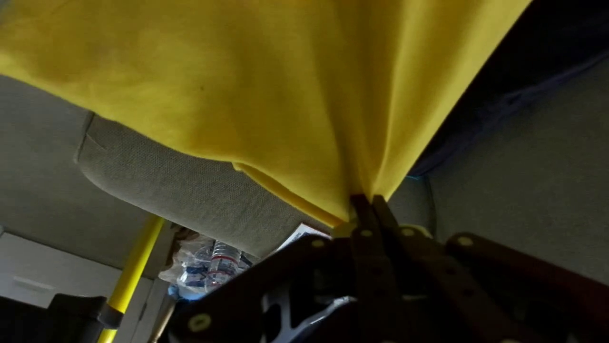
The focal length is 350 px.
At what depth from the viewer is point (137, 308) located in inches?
94.28

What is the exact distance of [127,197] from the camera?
21.82 inches

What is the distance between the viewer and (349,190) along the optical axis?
16.9 centimetres

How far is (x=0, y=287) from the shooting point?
2.027 meters

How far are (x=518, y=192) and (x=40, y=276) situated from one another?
258.9 centimetres

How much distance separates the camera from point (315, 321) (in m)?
0.115

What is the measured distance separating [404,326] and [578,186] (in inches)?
22.48

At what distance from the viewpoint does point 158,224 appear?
4.687 ft

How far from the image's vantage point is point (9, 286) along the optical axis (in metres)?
2.047

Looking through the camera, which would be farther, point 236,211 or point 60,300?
point 236,211

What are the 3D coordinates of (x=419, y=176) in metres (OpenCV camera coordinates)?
(0.203, 0.004, 0.627)

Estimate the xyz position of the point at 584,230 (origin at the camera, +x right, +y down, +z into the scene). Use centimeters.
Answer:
(39.6, 8.1, 49.9)

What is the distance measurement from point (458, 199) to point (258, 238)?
0.371m

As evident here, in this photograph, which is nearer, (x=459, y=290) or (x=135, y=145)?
(x=459, y=290)

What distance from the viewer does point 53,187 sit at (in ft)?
5.694

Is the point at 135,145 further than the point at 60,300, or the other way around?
the point at 135,145

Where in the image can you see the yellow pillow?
[266,85]

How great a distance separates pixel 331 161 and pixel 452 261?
7.9 centimetres
